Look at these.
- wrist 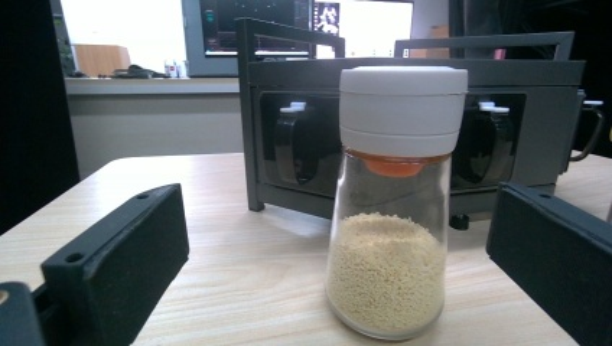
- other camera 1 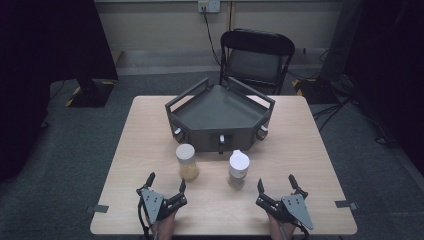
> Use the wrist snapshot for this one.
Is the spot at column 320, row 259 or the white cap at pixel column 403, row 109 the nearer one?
the white cap at pixel column 403, row 109
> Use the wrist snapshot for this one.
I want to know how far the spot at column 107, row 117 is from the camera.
roughly 1456 mm
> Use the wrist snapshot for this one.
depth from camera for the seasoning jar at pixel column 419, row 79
roughly 128 mm
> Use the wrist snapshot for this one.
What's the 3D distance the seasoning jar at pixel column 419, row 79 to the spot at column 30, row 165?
roughly 1396 mm
